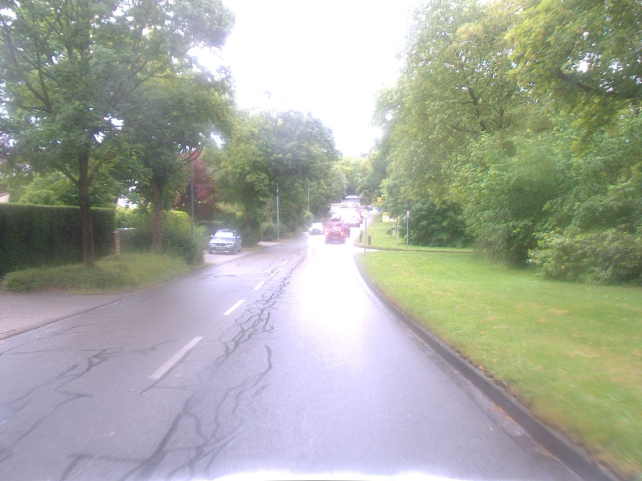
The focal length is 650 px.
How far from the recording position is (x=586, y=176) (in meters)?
21.0

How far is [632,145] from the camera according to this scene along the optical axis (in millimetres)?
23643

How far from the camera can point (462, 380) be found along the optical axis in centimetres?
740

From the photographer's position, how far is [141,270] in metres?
22.7

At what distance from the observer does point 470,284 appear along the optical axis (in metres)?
17.8

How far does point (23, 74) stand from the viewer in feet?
51.2

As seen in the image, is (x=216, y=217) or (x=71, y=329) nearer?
(x=71, y=329)

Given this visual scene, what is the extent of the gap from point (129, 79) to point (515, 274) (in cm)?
1367

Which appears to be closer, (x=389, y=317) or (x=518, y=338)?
(x=518, y=338)

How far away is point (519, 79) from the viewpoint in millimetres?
15578

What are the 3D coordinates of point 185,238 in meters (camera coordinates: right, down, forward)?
(-5.97, -0.10, 28.45)

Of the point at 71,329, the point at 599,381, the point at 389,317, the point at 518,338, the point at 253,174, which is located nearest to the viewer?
the point at 599,381

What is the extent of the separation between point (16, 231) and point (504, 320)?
17.8 metres

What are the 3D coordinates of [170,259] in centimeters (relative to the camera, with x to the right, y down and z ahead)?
(-604, 75, 2598)

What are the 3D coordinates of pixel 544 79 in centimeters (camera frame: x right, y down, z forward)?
(566, -389, 1643)

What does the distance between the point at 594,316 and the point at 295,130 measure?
42.6 m

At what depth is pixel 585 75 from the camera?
1556 centimetres

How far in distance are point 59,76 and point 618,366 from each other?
1329 centimetres

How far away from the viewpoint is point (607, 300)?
497 inches

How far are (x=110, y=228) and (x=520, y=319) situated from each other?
24.0m

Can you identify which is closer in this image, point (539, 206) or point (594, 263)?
point (594, 263)

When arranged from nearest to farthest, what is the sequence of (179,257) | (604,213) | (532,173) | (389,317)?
(389,317)
(604,213)
(532,173)
(179,257)

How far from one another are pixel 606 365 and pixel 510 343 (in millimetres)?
1684
